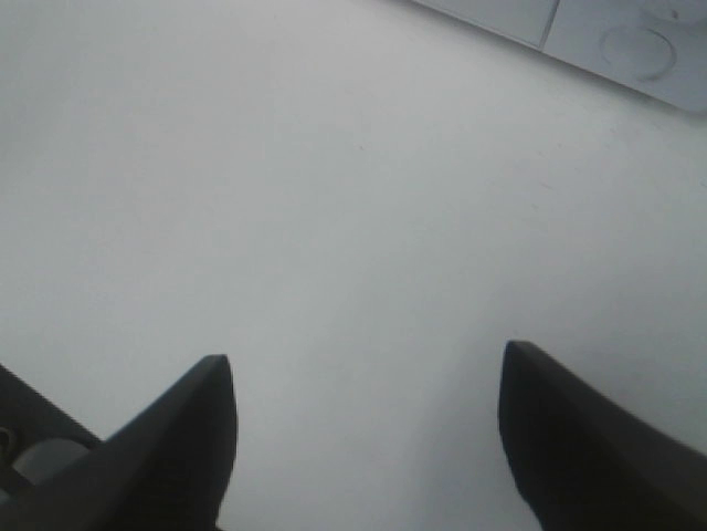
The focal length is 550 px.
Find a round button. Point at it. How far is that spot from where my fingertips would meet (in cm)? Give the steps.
Where the fingertips would meet: pixel (355, 390), depth ≈ 12.0 cm
Round button: pixel (636, 52), depth ≈ 26.7 cm
Ahead = object depth - fingertip depth = 26.7 - 12.0 = 14.7 cm
Right of the fingertips ≈ 13.5 cm
Down from the fingertips ≈ -12.4 cm
Total distance = √(ahead² + right² + down²) = √(14.7² + 13.5² + (-12.4)²) = 23.5 cm
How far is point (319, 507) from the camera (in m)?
0.280
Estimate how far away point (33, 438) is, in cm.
30.6
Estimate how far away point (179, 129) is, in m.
0.350
